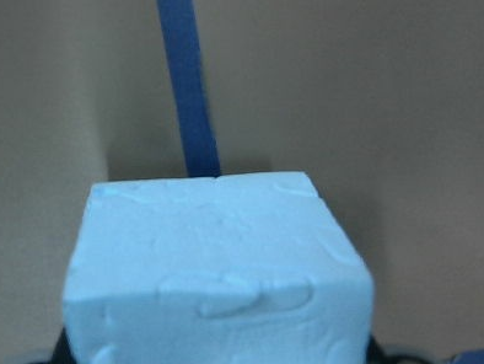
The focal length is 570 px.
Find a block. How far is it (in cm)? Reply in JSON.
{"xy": [222, 289], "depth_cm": 11.8}
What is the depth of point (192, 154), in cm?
17.5
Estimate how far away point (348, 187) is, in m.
0.174
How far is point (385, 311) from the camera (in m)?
0.182
